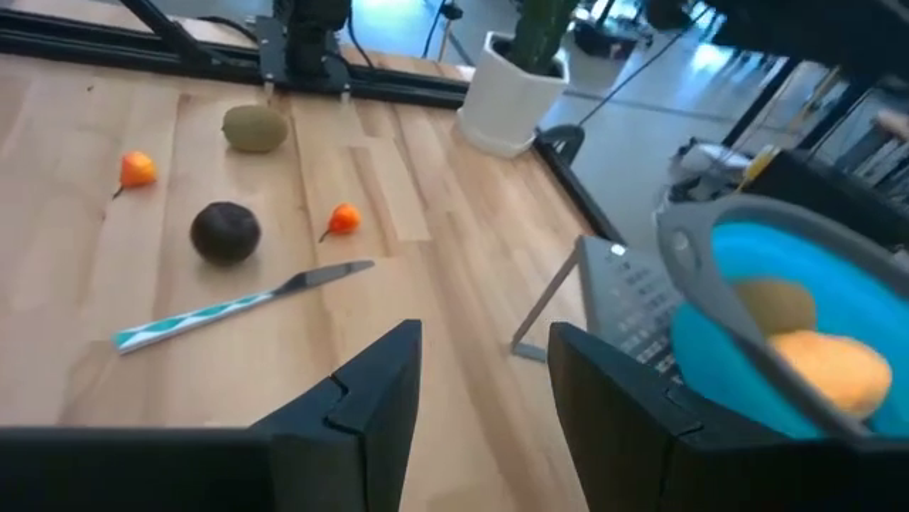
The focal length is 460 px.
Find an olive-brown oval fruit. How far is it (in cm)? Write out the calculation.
Location: (253, 127)
Endpoints: (222, 128), (287, 128)
Size in pixels = 287 − 222 = 65 px
Real size ≈ 7.1 cm
Distance = focal length × real size / size in pixels = 460 × 7.1 / 65 = 50.2 cm
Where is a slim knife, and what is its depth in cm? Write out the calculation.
Location: (156, 332)
Endpoints: (115, 344), (367, 260)
Size in pixels = √((367 − 115)² + (344 − 260)²) = 266 px
Real size ≈ 22.5 cm
Distance = focal length × real size / size in pixels = 460 × 22.5 / 266 = 38.9 cm
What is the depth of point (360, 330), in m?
0.42
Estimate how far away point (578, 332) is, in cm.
9.7
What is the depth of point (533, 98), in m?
0.65
